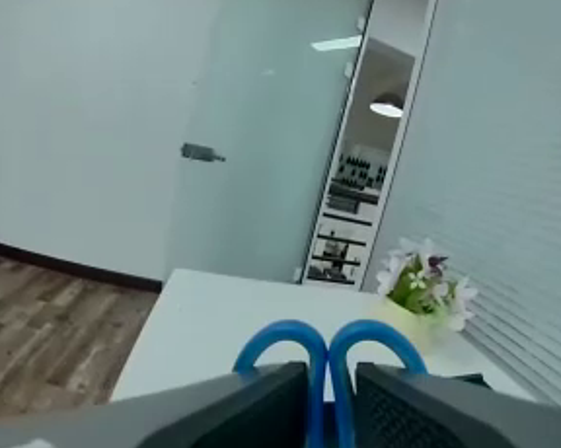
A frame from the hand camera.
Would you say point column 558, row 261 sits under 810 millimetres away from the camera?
Yes
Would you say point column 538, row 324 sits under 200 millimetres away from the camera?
No
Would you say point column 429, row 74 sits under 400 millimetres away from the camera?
No
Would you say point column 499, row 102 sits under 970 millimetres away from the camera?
Yes
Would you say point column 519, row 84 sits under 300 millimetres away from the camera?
No
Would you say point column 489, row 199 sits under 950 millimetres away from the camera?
Yes
